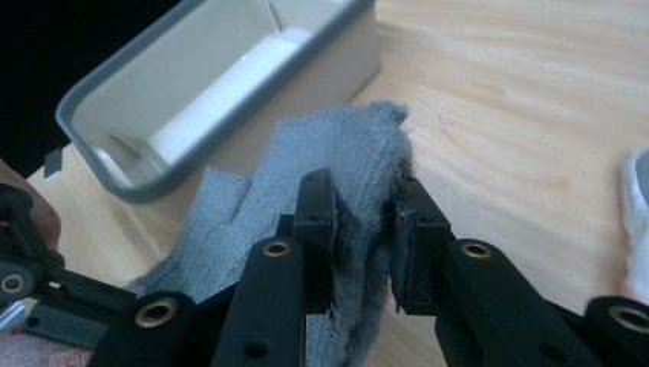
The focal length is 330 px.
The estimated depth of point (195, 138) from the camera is 35cm.
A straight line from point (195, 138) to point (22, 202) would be 27cm long.
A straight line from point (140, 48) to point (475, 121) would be 32cm long.
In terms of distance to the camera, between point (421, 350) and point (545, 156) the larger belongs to point (545, 156).
